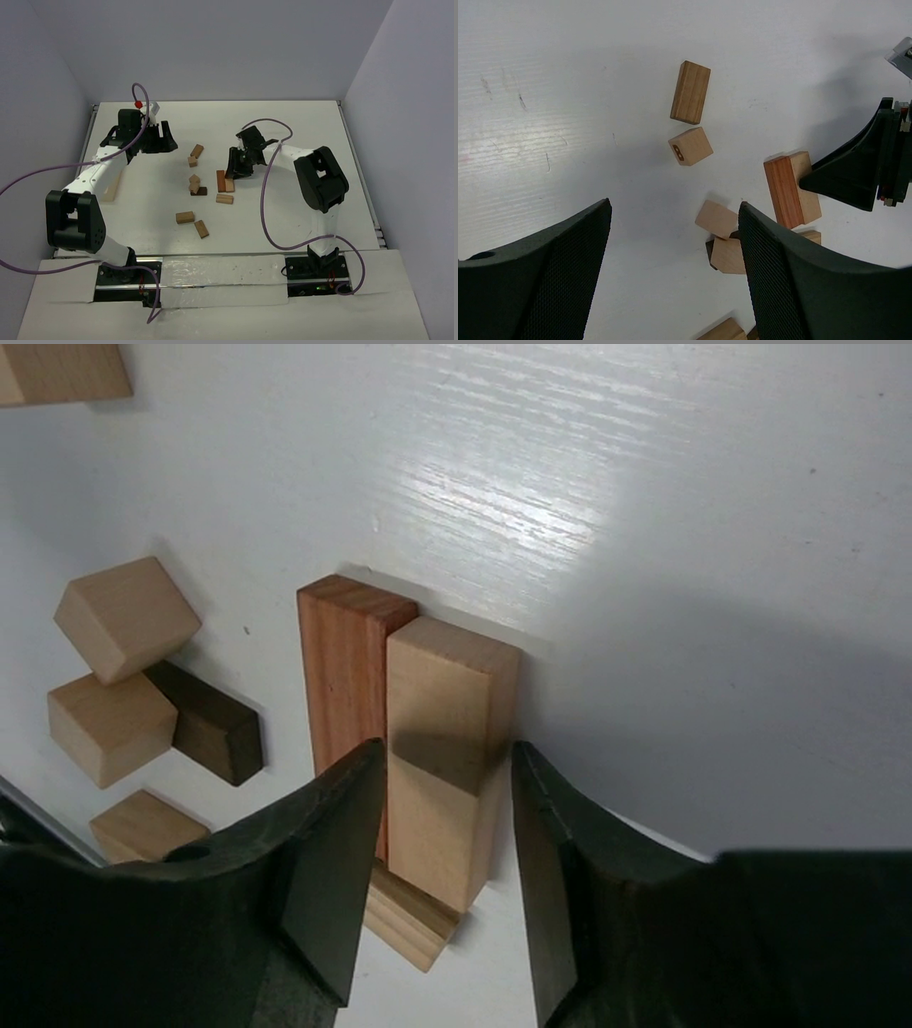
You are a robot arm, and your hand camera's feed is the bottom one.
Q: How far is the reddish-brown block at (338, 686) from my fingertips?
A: 0.035 m
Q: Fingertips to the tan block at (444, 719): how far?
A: 0.015 m
